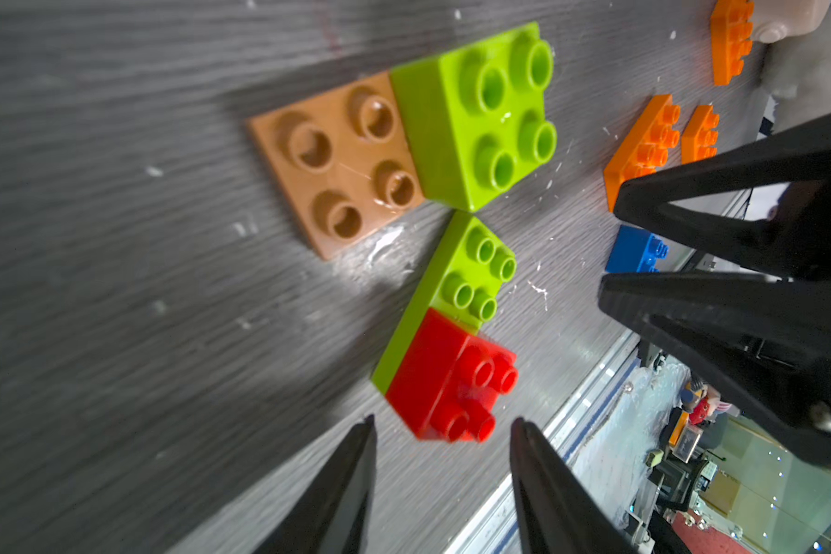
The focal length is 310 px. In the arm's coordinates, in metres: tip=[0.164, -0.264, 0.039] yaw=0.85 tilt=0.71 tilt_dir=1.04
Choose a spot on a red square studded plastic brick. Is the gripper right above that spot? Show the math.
Red square studded plastic brick: pixel (447, 384)
Spot straight below the gripper: (391, 394)
Error right in the picture ≈ 0.001 m
Error up in the picture ≈ 0.022 m
Picture right, in the arm's axes = (cos(yaw), sin(yaw)) = (cos(0.85), sin(0.85)) = (0.660, 0.751)
Picture up, in the arm's axes = (-sin(yaw), cos(yaw)) = (-0.751, 0.660)
Move = error right · picture right + error up · picture up = 0.001 · (0.660, 0.751) + 0.022 · (-0.751, 0.660) = (-0.016, 0.015) m
Target = tip + move = (0.164, -0.264) + (-0.016, 0.015) = (0.148, -0.249) m
Distance to move = √((-0.016)² + 0.015²) = 0.022 m
Lined up (within 0.02 m)? 0.022 ≥ 0.02, so no
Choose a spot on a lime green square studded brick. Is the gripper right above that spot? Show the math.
Lime green square studded brick: pixel (477, 114)
Spot straight below the gripper: (391, 394)
Error right in the picture ≈ 0.006 m
Error up in the picture ≈ 0.085 m
Picture right, in the arm's axes = (cos(yaw), sin(yaw)) = (cos(0.85), sin(0.85)) = (0.660, 0.751)
Picture up, in the arm's axes = (-sin(yaw), cos(yaw)) = (-0.751, 0.660)
Move = error right · picture right + error up · picture up = 0.006 · (0.660, 0.751) + 0.085 · (-0.751, 0.660) = (-0.060, 0.061) m
Target = tip + move = (0.164, -0.264) + (-0.060, 0.061) = (0.104, -0.203) m
Distance to move = √((-0.060)² + 0.061²) = 0.086 m
Lined up (within 0.02 m)? 0.086 ≥ 0.02, so no
